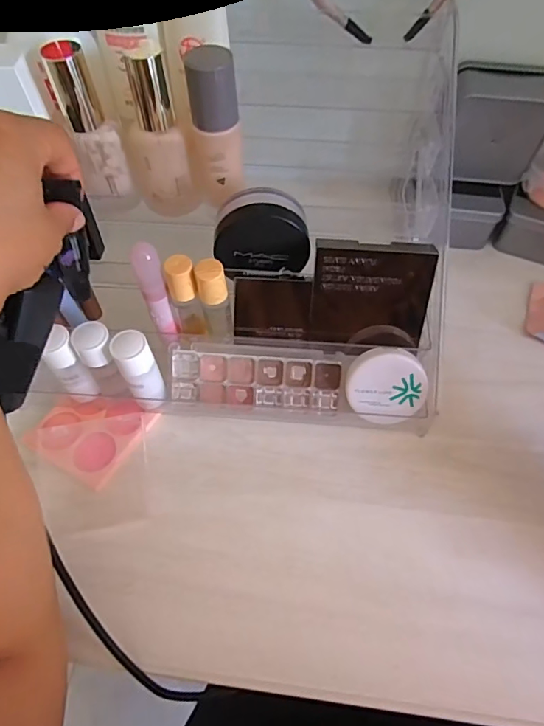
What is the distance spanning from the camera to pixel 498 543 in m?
0.320

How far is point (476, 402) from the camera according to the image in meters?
0.378

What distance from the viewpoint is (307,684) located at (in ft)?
0.910

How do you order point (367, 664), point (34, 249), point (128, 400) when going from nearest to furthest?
point (34, 249) < point (367, 664) < point (128, 400)

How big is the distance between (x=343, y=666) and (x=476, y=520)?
0.425 ft

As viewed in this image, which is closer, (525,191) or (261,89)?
(261,89)

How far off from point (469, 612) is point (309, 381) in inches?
7.08

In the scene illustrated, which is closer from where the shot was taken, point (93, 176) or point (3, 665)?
point (3, 665)

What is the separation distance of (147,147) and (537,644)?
402mm

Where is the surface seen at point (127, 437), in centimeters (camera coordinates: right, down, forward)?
(-10.8, 5.5, 35.4)

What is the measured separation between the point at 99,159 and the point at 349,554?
31.7 centimetres

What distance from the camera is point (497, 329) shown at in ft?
1.357

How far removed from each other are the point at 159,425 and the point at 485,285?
31.7 cm

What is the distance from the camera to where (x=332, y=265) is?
31.7 centimetres

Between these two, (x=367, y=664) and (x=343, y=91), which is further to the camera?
(x=343, y=91)

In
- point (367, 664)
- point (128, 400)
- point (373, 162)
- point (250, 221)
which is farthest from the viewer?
point (373, 162)

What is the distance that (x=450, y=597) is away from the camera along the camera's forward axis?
0.991 ft

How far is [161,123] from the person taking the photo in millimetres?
314

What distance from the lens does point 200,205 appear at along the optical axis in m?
0.364

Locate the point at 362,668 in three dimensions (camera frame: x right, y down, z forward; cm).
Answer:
(5.3, 18.0, 28.0)

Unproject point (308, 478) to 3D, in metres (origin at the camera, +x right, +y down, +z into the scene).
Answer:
(0.026, 0.083, 0.342)

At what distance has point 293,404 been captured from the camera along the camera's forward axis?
0.357 m

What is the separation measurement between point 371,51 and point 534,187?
19.0 centimetres
